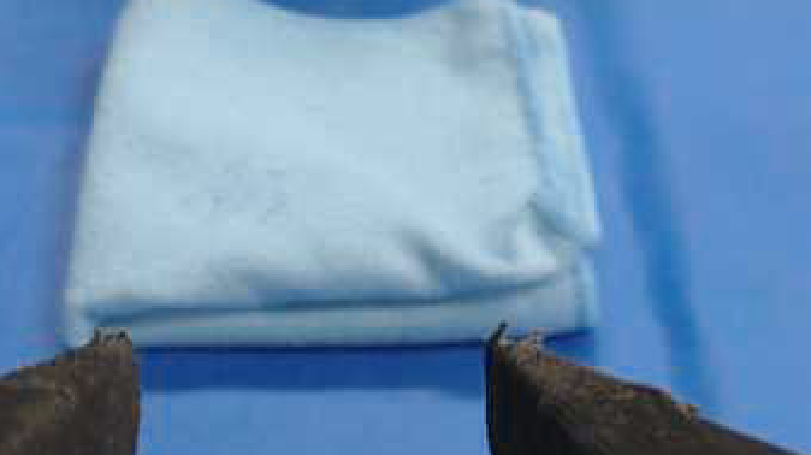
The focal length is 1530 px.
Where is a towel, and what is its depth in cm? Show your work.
Position in the image: (302, 181)
Opposite edges: (85, 164), (585, 164)
Size in the image = 585 - 85 = 500 px
True size ~ 14.5 cm
Depth = focal length * true size / size in the image = 1530 * 14.5 / 500 = 44.4 cm
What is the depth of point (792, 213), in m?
0.45
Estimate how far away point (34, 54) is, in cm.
52.2
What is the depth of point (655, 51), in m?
0.52
